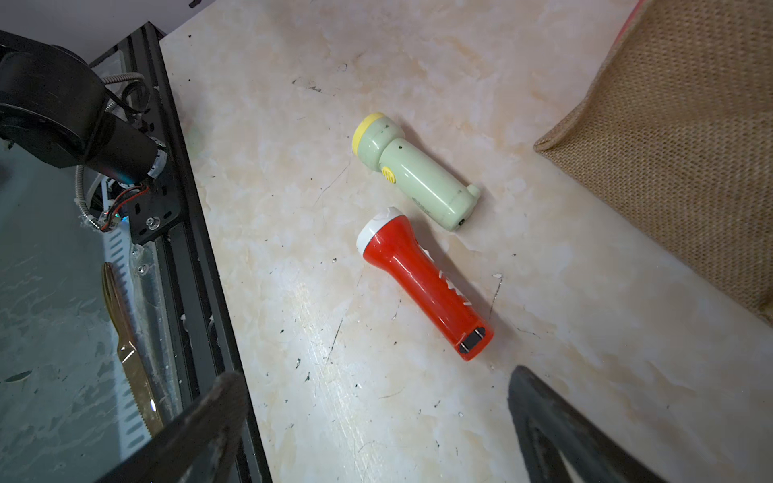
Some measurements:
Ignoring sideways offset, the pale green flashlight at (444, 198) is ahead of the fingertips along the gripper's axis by fourteen centimetres.
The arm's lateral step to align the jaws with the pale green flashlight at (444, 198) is five centimetres to the right.
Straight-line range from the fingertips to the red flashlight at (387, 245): twelve centimetres.
